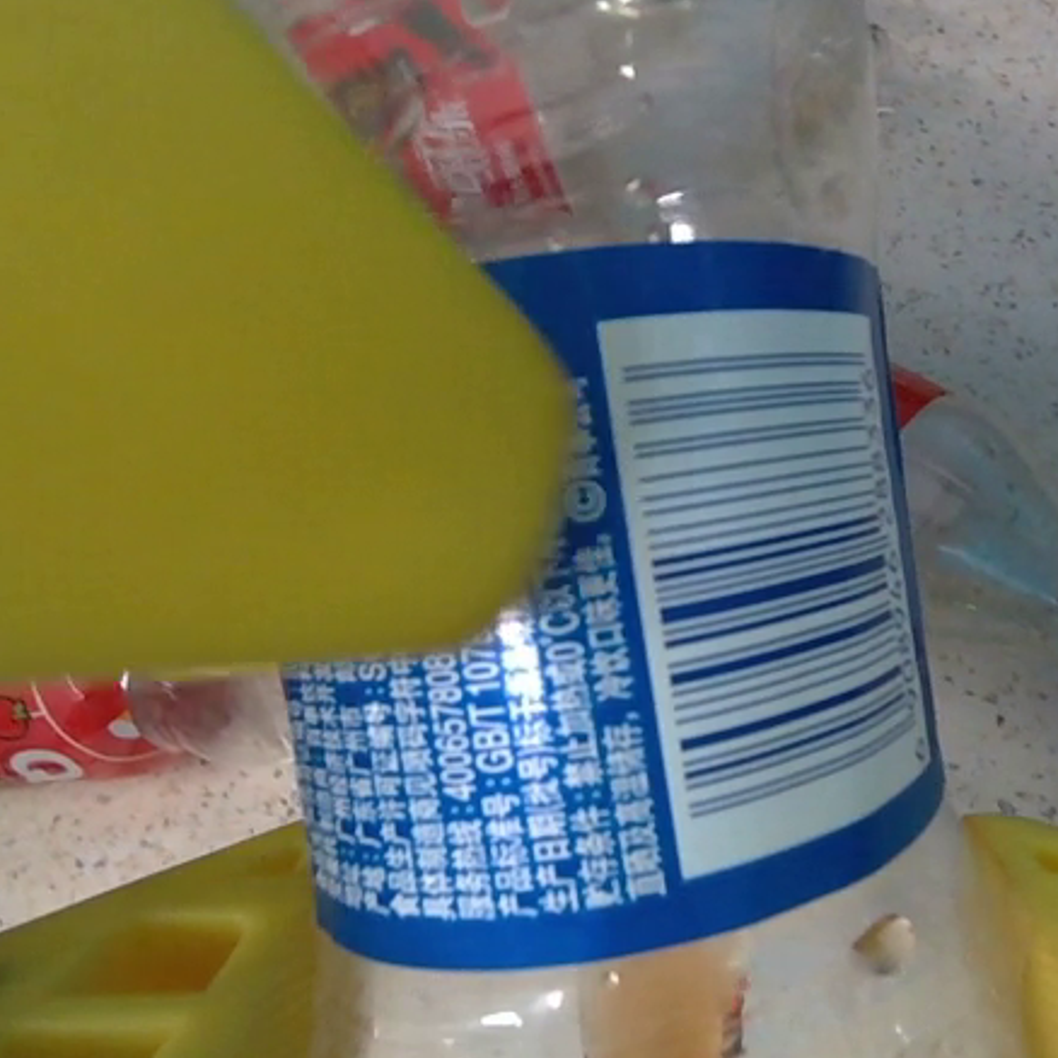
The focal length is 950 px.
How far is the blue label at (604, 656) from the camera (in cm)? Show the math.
Real size: about 4.6 cm
Endpoints: (552, 257), (643, 946)
Size in the image = sqrt((643 - 552)^2 + (946 - 257)^2) = 695 px
Distance = focal length * real size / size in the image = 950 * 4.6 / 695 = 6.3 cm
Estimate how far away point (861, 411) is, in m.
0.074
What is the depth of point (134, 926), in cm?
7.0
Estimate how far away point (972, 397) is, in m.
0.277
